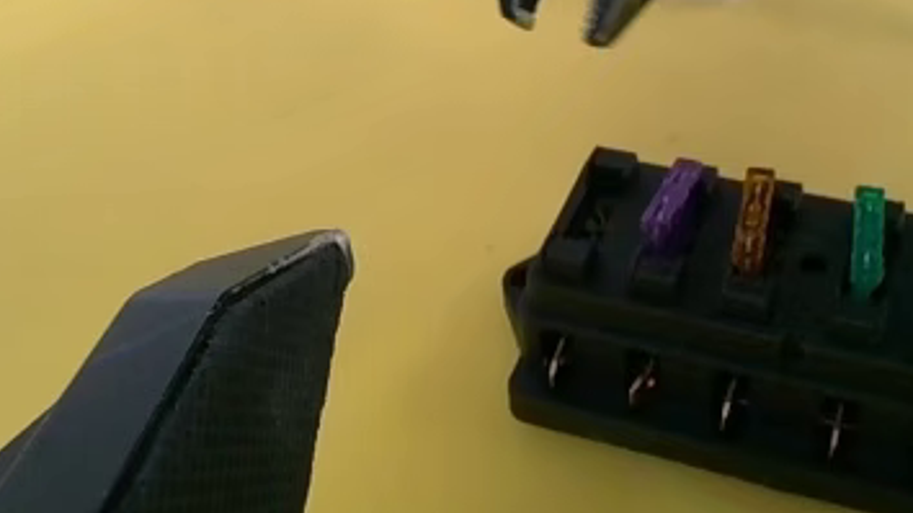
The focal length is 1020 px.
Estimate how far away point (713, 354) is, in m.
0.165
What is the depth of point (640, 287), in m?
0.167
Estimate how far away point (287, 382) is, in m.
0.085
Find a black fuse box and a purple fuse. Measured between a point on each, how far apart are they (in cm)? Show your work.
Black fuse box: pixel (883, 403), depth ≈ 15.7 cm
Purple fuse: pixel (669, 215), depth ≈ 17.2 cm
Gap across the image ≈ 4.3 cm
Depth gap = 17.2 − 15.7 = 1.5 cm
Distance = √(gap across the image² + depth gap²) = √(4.3² + 1.5²) = 4.6 cm
